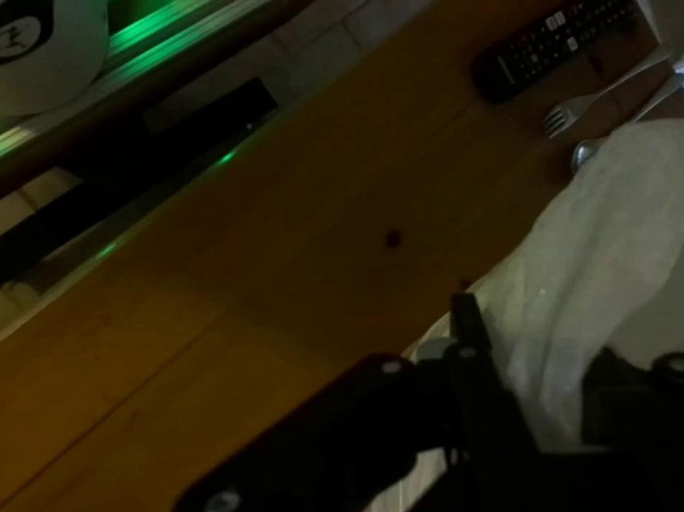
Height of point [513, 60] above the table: 2.5 centimeters
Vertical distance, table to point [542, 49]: 2.6 centimeters
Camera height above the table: 41.0 centimeters
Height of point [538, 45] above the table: 2.5 centimeters
